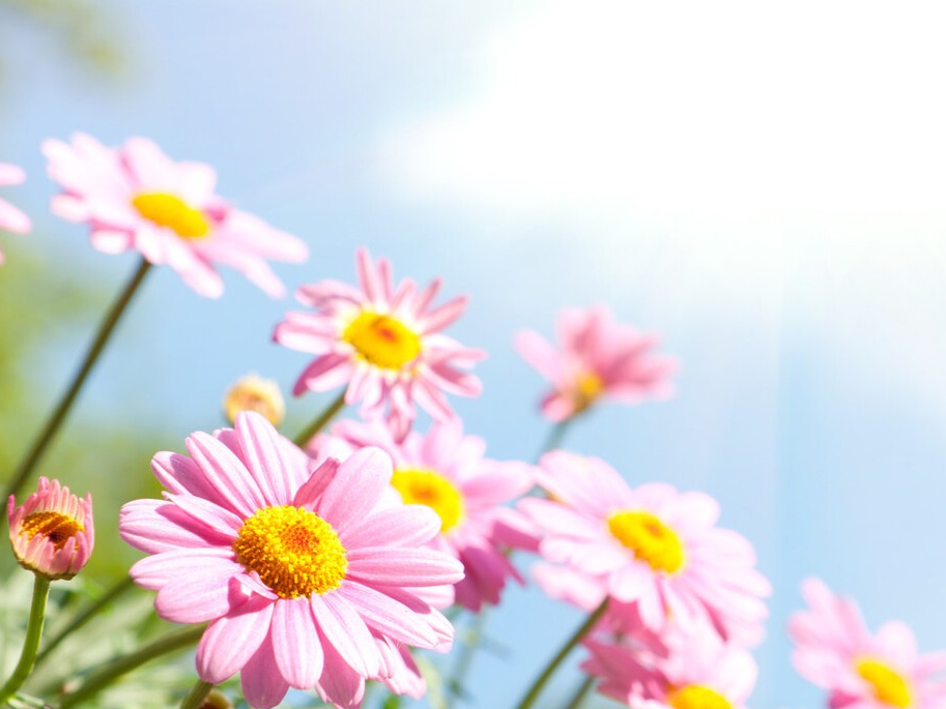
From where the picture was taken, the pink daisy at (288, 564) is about 26.1 centimetres away.
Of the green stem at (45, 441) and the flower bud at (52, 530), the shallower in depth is the flower bud.
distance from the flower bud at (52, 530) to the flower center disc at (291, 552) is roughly 3.5 centimetres
